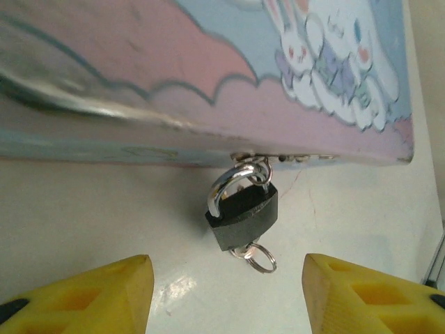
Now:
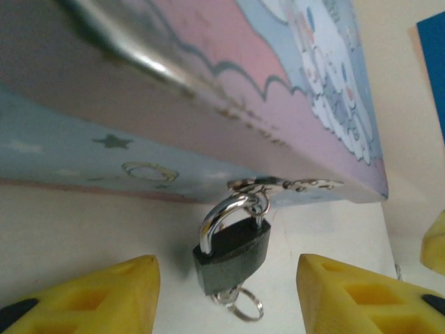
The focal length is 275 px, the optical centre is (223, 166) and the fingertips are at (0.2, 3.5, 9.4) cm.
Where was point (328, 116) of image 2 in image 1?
[316, 92]
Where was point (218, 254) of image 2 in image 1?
[227, 217]
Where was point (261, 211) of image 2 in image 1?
[266, 179]
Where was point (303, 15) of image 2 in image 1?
out of view
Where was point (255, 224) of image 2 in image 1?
[262, 190]
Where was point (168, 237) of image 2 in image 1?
[186, 198]
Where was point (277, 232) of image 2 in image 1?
[300, 191]
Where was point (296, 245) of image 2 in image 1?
[321, 203]
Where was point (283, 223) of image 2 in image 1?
[307, 182]
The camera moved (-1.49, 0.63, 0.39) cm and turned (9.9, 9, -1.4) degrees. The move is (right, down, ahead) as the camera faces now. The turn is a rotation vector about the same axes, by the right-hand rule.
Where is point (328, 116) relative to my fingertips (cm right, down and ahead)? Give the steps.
Match in image 1: (316, 92)
Lens distortion: small
Without the rotation = (316, 92) rotated by (-9.9, -9, 1.4) degrees = (269, 145)
Shift in x = 269 − 328 = -59 px
Pixels from centre = 269 − 223 = 46 px
Depth = (focal length × move right − pixels from centre × move ahead) / shift = (275 × (-1.49) − 46 × 0.39) / (-59) = (-409.75 − 17.94) / (-59) = -427.69 / (-59) = 7.2 cm
Right of the camera = (x − centre x) × depth / focal length = (328 − 223) × 7.2 / 275 = 2.7 cm
Down from the camera = (y − centre y) × depth / focal length = (116 − 166) × 7.2 / 275 = -1.3 cm
Offset = (right, down, depth) − fingertips = (2.7, -1.3, 7.2) − (0.2, 3.5, 9.4) = (2.5, -4.8, -2.2) cm
Would the fingertips close on that exact spot? no
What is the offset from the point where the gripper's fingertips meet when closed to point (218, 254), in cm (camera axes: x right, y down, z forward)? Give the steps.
Match in image 1: (227, 217)
Lens distortion: small
Without the rotation = (227, 217) rotated by (-9.9, -9, 1.4) degrees = (181, 269)
Shift in x = 181 − 218 = -37 px
Pixels from centre = 181 − 223 = -42 px
Depth = (focal length × move right − pixels from centre × move ahead) / shift = (275 × (-1.49) − (-42) × 0.39) / (-37) = (-409.75 − (-16.38)) / (-37) = -393.37 / (-37) = 10.6 cm
Right of the camera = (x − centre x) × depth / focal length = (218 − 223) × 10.6 / 275 = -0.2 cm
Down from the camera = (y − centre y) × depth / focal length = (254 − 166) × 10.6 / 275 = 3.4 cm
Offset = (right, down, depth) − fingertips = (-0.2, 3.4, 10.6) − (0.2, 3.5, 9.4) = (-0.4, -0.1, 1.2) cm
Would the fingertips close on that exact spot? maybe
